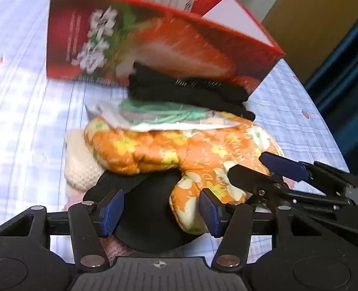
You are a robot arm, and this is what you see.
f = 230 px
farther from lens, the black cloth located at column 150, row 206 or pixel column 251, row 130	pixel column 251, row 130
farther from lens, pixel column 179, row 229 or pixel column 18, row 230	pixel column 179, row 229
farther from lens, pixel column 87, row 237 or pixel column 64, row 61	pixel column 64, row 61
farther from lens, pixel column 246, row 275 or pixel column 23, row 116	pixel column 23, row 116
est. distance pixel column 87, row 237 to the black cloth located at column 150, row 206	3.9 inches
